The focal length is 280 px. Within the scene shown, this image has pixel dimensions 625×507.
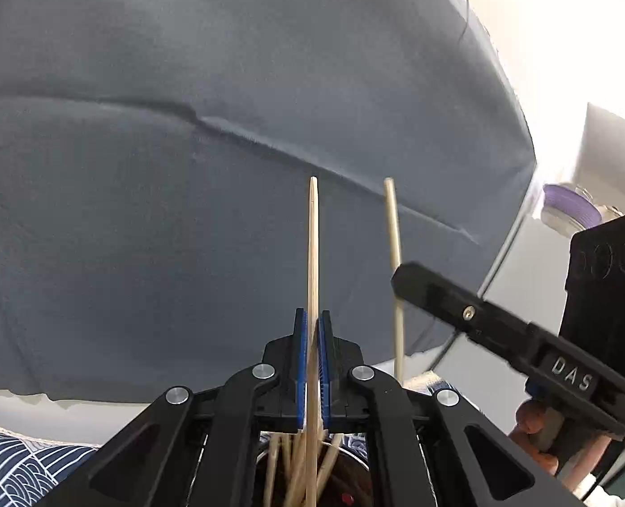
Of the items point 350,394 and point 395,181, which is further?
point 395,181

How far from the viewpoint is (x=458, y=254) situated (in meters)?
0.457

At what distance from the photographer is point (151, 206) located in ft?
0.521

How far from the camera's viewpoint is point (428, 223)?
346mm

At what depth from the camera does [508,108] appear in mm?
336

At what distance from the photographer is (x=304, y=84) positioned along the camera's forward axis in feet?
0.563

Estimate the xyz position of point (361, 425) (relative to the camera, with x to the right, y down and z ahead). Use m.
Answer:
(0.014, 0.048, 0.065)

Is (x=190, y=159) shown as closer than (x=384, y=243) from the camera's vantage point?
Yes

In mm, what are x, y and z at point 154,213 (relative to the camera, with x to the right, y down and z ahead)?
(-106, -27, 162)

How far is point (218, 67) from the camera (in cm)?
13.6

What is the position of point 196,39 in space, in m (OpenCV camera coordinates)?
(-0.070, -0.130, 0.119)

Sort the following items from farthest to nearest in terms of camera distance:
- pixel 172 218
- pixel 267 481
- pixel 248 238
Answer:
pixel 248 238, pixel 172 218, pixel 267 481

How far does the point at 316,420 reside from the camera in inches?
4.24

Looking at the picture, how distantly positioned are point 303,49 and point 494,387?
3.086 feet

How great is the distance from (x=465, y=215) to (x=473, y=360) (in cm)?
57.9

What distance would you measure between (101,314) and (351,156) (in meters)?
0.250

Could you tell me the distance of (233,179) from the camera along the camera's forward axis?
0.597ft

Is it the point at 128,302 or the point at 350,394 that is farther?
the point at 128,302

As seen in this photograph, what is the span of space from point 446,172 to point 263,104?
0.255 meters

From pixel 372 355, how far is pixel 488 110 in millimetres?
459

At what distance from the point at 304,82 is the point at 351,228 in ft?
0.480

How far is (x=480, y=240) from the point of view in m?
0.502

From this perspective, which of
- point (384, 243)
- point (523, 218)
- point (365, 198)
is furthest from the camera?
point (523, 218)
